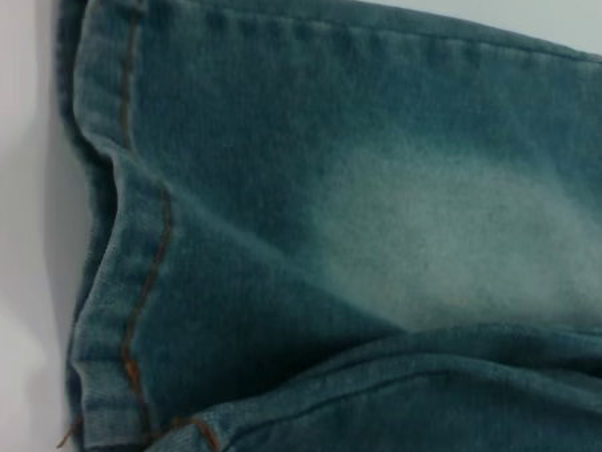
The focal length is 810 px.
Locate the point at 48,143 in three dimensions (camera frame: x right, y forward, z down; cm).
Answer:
(-7.2, 23.8, -2.4)

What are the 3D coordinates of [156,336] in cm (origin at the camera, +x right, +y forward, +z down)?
(-3.9, 22.1, 3.0)

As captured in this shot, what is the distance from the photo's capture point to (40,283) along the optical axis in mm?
220

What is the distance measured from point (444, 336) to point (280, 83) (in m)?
0.110

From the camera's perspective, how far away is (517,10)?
15.51 inches

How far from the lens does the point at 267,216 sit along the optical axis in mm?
266

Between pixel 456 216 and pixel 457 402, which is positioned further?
pixel 456 216

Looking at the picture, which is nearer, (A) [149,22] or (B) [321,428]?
(B) [321,428]

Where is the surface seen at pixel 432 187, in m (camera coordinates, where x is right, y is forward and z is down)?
(0.050, 0.310, -0.015)

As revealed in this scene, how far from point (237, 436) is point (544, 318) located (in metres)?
0.155

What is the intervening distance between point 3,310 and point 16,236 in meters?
0.021

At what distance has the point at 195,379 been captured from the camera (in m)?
0.224

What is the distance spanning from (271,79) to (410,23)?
0.261 ft

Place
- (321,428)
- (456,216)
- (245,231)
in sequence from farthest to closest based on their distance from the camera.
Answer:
(456,216)
(245,231)
(321,428)

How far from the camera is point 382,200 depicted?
0.295 m

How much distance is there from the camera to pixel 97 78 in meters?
0.250

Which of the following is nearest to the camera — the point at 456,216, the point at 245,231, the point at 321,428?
the point at 321,428

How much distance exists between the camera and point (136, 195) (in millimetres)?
213

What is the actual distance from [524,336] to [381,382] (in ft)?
0.190

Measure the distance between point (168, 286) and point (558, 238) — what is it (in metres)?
0.184

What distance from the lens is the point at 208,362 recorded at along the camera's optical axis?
22.6 centimetres

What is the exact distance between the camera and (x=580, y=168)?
0.359m
